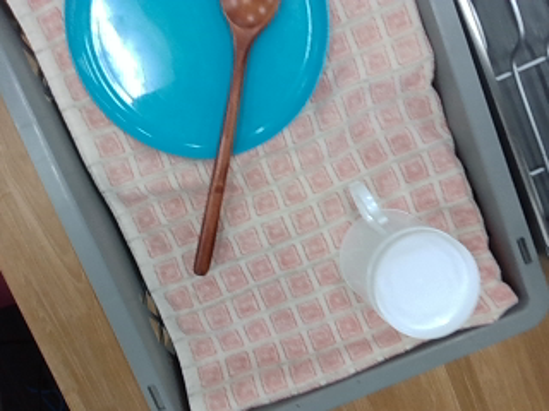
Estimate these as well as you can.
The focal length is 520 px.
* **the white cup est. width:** 5.8 cm
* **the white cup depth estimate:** 31.7 cm
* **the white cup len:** 10.0 cm
